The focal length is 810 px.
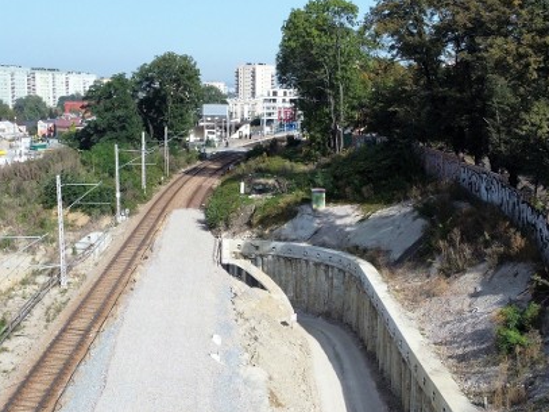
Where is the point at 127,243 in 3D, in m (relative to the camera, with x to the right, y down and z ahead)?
(-7.88, 2.03, 43.18)

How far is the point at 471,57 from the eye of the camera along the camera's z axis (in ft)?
123

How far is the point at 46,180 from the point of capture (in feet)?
186

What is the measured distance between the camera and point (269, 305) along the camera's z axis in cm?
3525

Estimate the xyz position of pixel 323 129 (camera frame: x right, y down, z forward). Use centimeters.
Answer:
(372, -588, 6258)

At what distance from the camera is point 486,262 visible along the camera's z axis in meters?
30.2

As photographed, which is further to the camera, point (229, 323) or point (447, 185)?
point (447, 185)

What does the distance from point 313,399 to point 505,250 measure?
28.9ft

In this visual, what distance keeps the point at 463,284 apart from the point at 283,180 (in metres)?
23.8

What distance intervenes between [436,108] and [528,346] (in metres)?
19.8

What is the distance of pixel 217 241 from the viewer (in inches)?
1760

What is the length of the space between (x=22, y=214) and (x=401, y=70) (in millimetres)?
26514

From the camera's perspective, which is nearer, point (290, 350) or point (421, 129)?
point (290, 350)

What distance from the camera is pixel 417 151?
48.0m

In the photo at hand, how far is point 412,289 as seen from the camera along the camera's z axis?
32.3 m

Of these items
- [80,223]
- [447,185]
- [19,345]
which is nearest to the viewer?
[19,345]

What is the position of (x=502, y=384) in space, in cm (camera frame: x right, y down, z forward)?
(634, 496, 2236)

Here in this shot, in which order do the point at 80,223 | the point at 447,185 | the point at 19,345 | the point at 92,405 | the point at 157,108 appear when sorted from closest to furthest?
the point at 92,405 < the point at 19,345 < the point at 447,185 < the point at 80,223 < the point at 157,108

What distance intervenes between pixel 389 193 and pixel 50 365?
2354cm

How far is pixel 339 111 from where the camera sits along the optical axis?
61067mm

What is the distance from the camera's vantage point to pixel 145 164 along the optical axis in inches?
2248

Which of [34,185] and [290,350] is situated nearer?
[290,350]

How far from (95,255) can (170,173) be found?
27.0 metres
